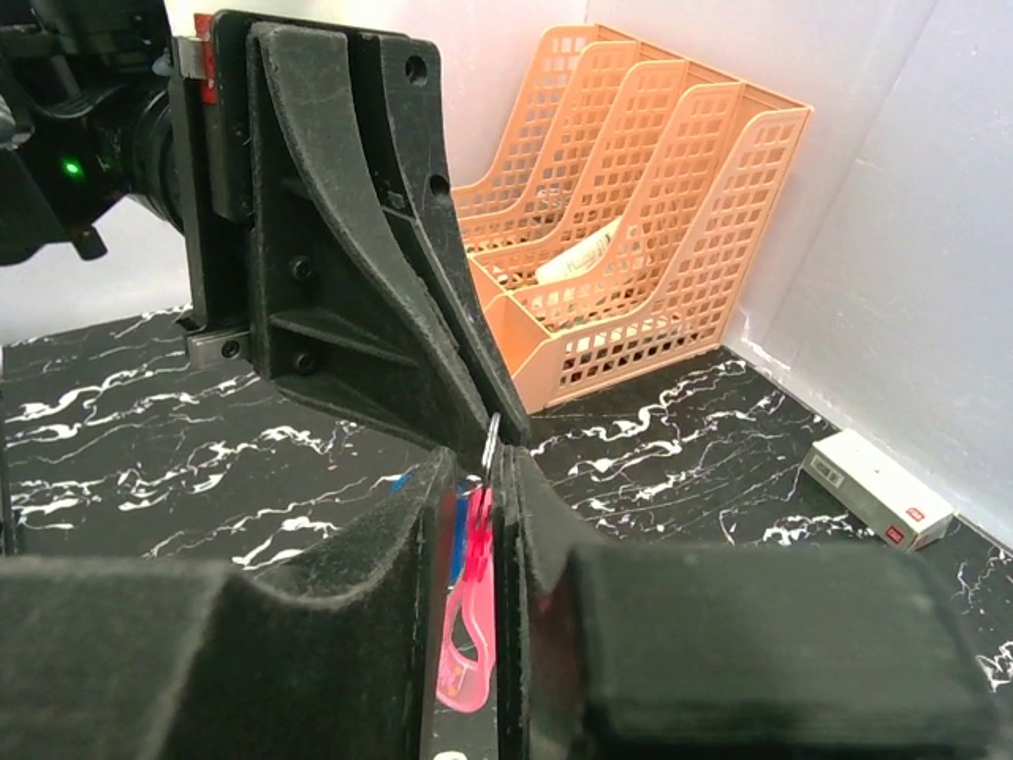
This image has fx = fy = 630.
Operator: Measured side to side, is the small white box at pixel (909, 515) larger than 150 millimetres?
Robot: No
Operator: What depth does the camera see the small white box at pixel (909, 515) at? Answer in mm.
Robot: Roughly 516 millimetres
